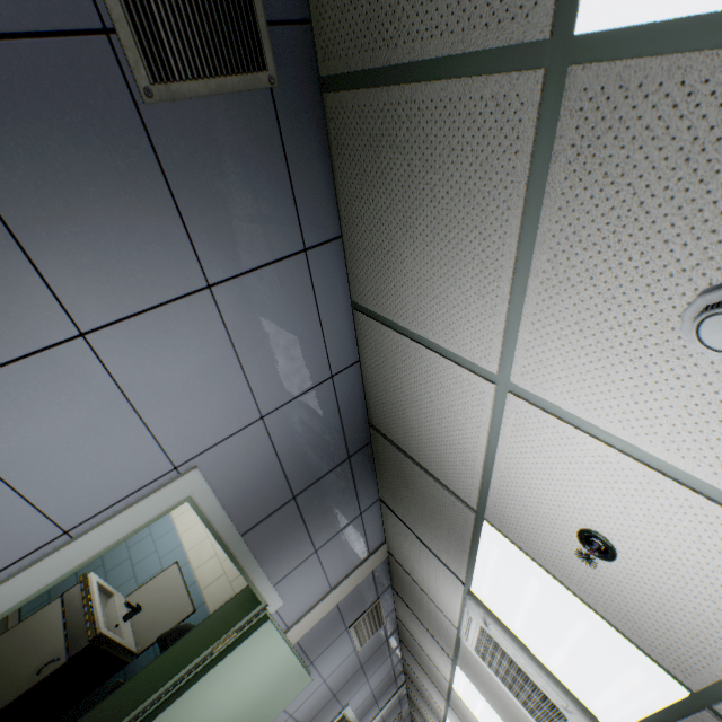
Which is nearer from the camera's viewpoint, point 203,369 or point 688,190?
point 688,190

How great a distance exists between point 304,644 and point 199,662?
1.39m

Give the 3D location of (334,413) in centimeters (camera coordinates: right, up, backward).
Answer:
(-18, -35, -243)

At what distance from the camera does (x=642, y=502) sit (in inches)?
46.4

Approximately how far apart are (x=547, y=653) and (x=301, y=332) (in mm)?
2388

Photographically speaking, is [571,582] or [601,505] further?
[571,582]

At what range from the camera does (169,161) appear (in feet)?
4.18

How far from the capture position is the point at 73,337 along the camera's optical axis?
51.9 inches

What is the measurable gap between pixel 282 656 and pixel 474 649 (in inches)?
64.2

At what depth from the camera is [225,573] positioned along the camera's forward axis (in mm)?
3689

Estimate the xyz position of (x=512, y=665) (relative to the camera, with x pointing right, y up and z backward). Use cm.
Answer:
(105, -211, -250)

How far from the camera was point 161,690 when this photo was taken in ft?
8.25

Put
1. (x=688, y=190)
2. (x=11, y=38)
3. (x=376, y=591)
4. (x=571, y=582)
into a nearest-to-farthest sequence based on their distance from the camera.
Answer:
1. (x=688, y=190)
2. (x=11, y=38)
3. (x=571, y=582)
4. (x=376, y=591)

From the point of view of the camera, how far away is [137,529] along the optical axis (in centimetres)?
183

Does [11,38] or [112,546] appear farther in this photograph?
[112,546]

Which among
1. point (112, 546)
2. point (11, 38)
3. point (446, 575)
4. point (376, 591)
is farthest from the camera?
point (376, 591)

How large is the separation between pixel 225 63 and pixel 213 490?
6.45 feet

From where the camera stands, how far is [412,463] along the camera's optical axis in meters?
2.40

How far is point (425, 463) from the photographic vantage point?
225cm

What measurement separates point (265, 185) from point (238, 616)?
3.04 m

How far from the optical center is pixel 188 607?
346 cm

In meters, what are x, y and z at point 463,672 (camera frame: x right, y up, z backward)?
(1.08, -3.30, -3.82)

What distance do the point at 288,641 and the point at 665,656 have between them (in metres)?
2.89
